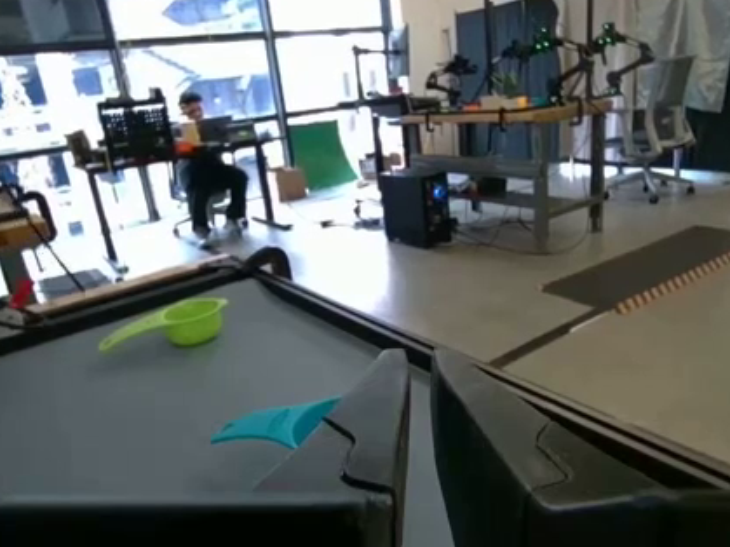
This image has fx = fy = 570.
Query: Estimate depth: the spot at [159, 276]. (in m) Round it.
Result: 0.8m
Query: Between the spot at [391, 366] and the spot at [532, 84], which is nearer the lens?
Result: The spot at [391, 366]
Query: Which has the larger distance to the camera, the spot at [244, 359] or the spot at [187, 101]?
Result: The spot at [187, 101]
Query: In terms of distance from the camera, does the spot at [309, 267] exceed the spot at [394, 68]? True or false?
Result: False
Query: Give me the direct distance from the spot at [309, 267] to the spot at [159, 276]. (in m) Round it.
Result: 2.8m
